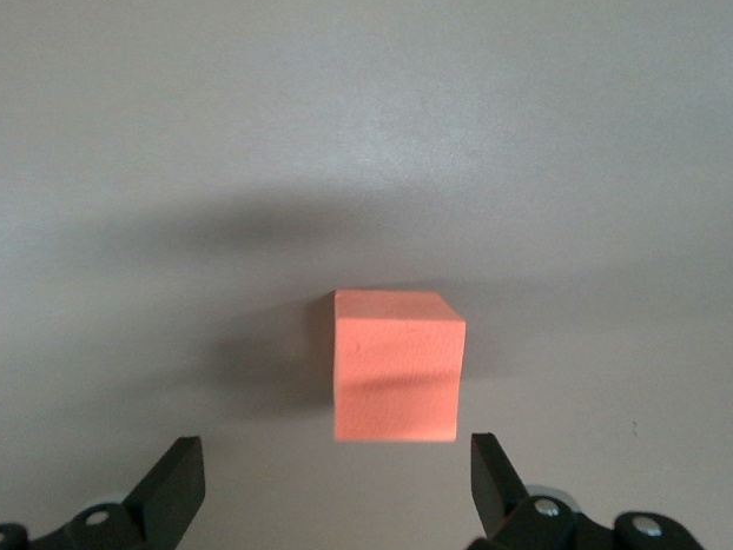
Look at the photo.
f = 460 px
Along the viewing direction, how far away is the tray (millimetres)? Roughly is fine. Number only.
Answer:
Tray not visible.
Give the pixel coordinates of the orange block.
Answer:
(398,365)
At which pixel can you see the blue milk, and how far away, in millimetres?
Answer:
Blue milk not found.
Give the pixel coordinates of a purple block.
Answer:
Not in this picture.
